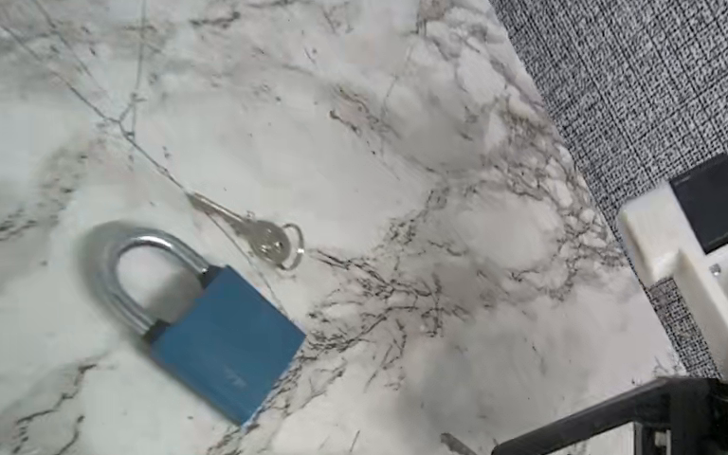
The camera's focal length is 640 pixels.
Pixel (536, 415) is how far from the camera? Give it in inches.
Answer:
Depth: 13.5in.
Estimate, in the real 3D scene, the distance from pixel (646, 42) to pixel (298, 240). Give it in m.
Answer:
About 0.379m apart.
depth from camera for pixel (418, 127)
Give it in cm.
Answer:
It's 40.4cm away.
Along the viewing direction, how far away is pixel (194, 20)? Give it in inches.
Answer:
Pixel (194, 20) sits about 13.2in away.
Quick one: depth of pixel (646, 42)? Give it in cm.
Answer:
53.0cm.
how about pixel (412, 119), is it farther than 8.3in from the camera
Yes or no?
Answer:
yes
